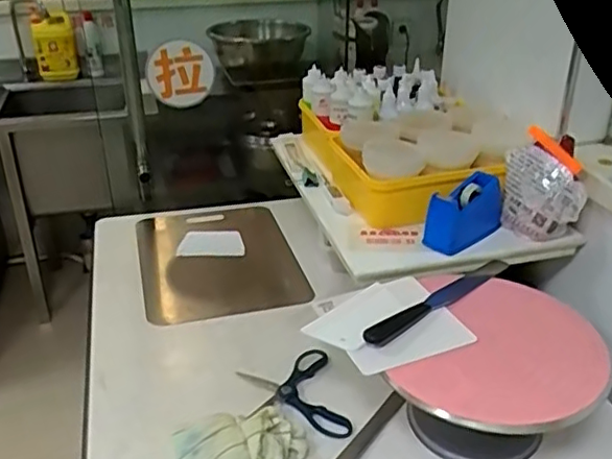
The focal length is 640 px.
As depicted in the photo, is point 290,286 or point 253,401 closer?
point 253,401

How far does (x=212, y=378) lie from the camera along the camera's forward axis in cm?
94.7

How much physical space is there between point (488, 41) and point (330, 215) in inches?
23.31

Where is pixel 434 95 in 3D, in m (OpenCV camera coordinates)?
(0.264, -0.275, 1.303)

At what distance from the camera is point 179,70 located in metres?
1.33

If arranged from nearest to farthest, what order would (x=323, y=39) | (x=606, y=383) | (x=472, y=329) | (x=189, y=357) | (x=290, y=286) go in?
(x=606, y=383) < (x=472, y=329) < (x=189, y=357) < (x=290, y=286) < (x=323, y=39)

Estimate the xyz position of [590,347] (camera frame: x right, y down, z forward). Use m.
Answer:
(0.352, 0.147, 0.786)

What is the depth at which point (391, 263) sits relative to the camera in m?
0.96

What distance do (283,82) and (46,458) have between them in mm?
1565

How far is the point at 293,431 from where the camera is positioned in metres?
0.82

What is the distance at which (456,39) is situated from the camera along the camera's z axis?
1382 millimetres

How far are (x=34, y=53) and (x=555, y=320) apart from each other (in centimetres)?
244.7

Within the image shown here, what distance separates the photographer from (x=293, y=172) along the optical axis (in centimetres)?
126.4

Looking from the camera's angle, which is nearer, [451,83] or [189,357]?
[189,357]

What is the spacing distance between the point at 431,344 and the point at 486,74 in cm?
79.0

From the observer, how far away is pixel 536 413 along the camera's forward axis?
703mm

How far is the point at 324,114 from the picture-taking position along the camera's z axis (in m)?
1.29

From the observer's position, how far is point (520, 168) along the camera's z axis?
3.289 ft

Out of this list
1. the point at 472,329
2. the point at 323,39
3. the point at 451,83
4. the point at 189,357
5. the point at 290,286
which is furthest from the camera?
the point at 323,39

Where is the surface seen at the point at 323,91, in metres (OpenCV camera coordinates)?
(0.035, -0.284, 1.302)

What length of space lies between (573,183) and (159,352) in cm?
69.2

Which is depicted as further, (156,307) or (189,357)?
(156,307)

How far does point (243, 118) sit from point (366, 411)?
70.94 inches
